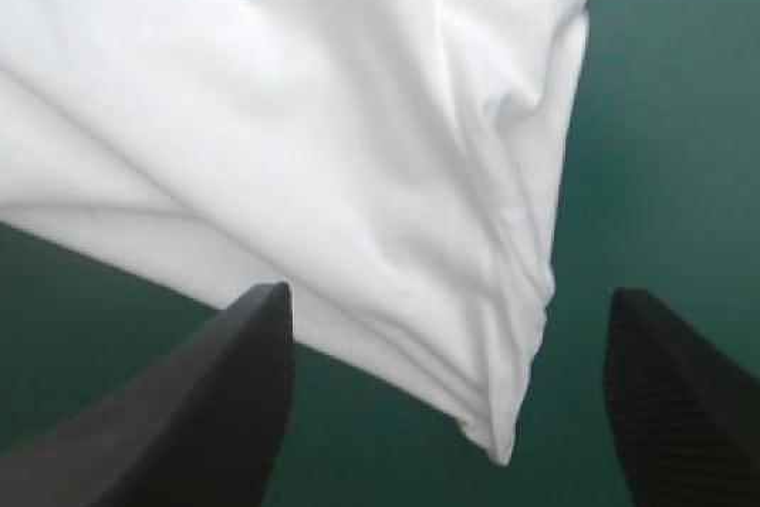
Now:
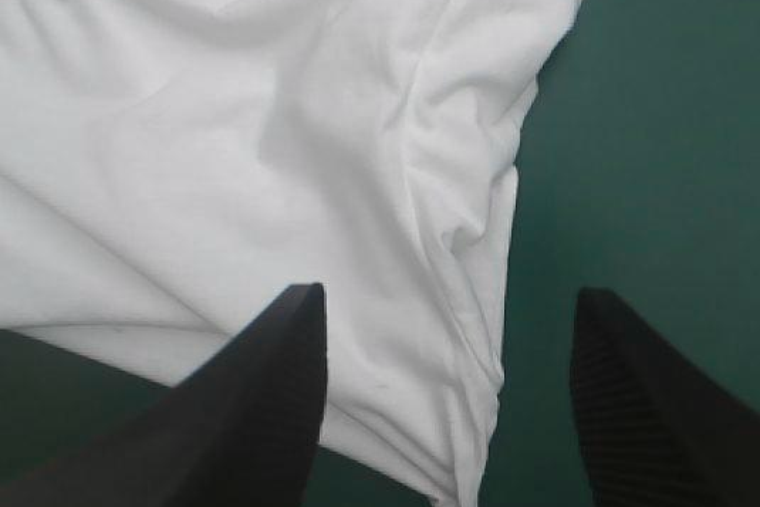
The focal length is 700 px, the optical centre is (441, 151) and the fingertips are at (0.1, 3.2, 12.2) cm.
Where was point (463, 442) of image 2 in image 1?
[500, 362]
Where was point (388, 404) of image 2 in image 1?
[410, 314]
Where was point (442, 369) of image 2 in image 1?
[478, 277]
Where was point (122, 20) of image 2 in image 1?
out of view
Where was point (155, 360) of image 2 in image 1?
[135, 250]
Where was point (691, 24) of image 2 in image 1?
out of view
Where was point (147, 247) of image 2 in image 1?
[111, 116]
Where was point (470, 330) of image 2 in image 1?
[515, 231]
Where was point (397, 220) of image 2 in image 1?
[424, 85]
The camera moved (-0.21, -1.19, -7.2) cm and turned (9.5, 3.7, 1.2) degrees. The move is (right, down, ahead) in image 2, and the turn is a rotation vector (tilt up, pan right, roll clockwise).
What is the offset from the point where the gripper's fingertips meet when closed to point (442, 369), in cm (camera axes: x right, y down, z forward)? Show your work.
Same point in image 1: (478, 277)
Lens distortion: small
Corrected for the turn = (478, 277) rotated by (-9.5, -3.7, -1.2) degrees = (437, 401)
Shift in y = 401 - 369 = 32 px
Pixels from centre = 401 - 151 = 250 px
Depth = (focal length · move down - pixels from centre · move ahead) / shift = (700 · (-1.19) - 250 · (-7.2)) / 32 = (-833 - (-1800)) / 32 = 967 / 32 = 30.2 cm
Right of the camera = (x - centre x) · depth / focal length = (442 - 441) · 30.2 / 700 = 0.0 cm
Down from the camera = (y - centre y) · depth / focal length = (369 - 151) · 30.2 / 700 = 9.4 cm
From the fingertips = (right, down, depth) - fingertips = (0.0, 9.4, 30.2) - (0.1, 3.2, 12.2) = (-0.1, 6.2, 18.0) cm
Between the fingers? no
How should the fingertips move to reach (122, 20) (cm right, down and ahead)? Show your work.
Same point in image 1: out of view, so can't triangulate
Estimated depth ≈ 31.7 cm
Right of the camera = (x - centre x) · depth / focal length = (122 - 441) · 31.7 / 700 = -14.4 cm
Down from the camera = (y - centre y) · depth / focal length = (20 - 151) · 31.7 / 700 = -5.9 cm
From the fingertips = (right, down, depth) - fingertips = (-14.4, -5.9, 31.7) - (0.1, 3.2, 12.2) = (-14.5, -9.1, 19.5) cm
Between the fingers? no
